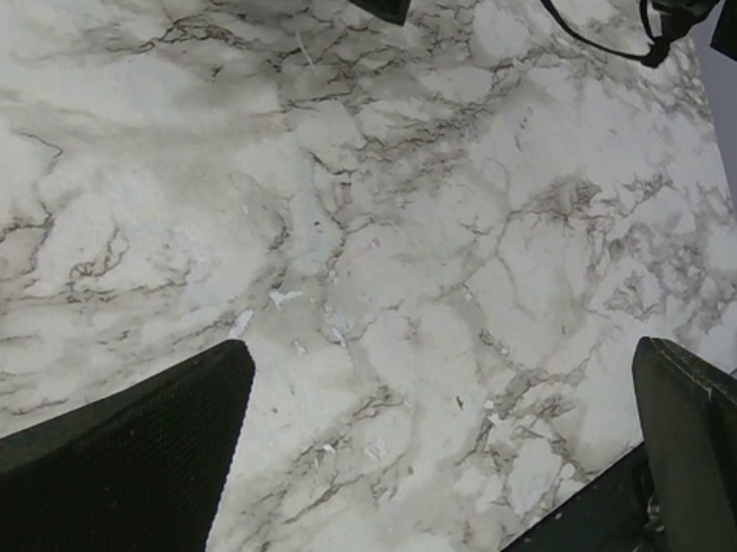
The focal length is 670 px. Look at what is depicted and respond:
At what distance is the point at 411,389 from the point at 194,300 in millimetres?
131

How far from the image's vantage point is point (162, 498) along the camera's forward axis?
11.2 centimetres

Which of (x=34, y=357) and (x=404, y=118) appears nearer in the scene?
(x=34, y=357)

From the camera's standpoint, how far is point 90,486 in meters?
0.09

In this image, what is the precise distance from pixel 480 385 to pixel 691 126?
0.46 m

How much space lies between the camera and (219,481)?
136mm

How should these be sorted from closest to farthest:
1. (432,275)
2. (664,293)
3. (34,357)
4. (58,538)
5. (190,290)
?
(58,538)
(34,357)
(190,290)
(432,275)
(664,293)

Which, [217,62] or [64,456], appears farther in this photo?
[217,62]

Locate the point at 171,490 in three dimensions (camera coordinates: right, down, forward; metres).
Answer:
(-0.031, 0.035, 0.115)

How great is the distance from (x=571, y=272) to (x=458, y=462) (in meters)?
0.18

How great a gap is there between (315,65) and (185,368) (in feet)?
0.91

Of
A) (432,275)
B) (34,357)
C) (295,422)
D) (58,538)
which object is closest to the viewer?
(58,538)

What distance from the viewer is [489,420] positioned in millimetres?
408

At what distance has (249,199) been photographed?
0.33 m

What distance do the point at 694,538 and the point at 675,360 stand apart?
0.101 feet

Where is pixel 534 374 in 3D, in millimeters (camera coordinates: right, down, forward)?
(112, 66, 443)

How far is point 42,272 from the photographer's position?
10.65 inches

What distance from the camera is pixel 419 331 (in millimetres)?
384

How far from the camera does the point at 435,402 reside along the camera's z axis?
1.257 ft

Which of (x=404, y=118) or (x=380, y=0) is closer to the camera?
(x=380, y=0)

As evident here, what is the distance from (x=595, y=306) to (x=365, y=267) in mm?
225

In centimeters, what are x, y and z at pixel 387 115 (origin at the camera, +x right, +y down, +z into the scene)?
(1.2, -9.4, 39.8)

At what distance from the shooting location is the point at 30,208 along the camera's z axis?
10.67 inches
